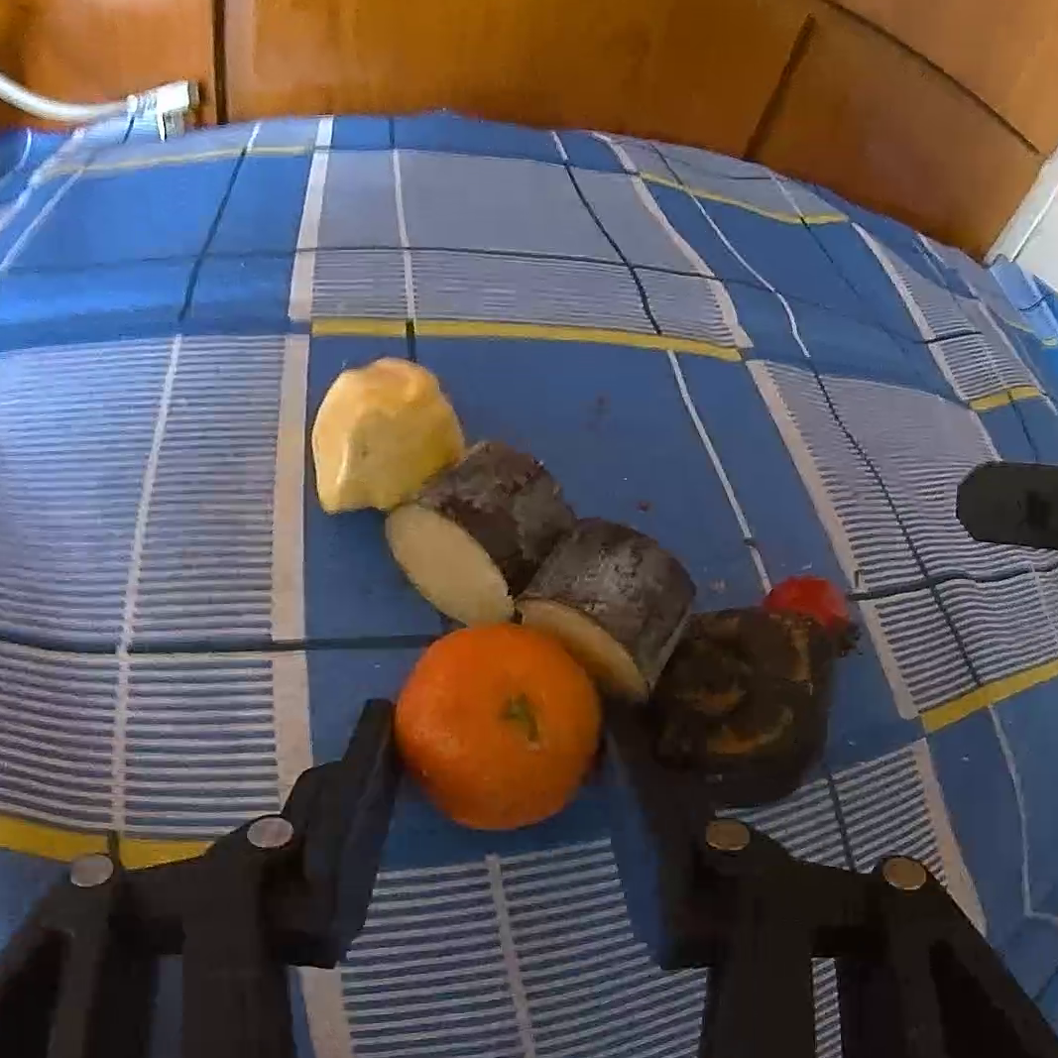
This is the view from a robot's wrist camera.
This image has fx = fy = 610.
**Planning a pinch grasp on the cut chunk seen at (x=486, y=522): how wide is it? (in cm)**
3.9

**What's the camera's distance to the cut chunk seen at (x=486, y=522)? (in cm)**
12.0

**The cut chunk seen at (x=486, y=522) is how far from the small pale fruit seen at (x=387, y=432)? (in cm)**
3.2

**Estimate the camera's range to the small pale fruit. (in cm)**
13.1

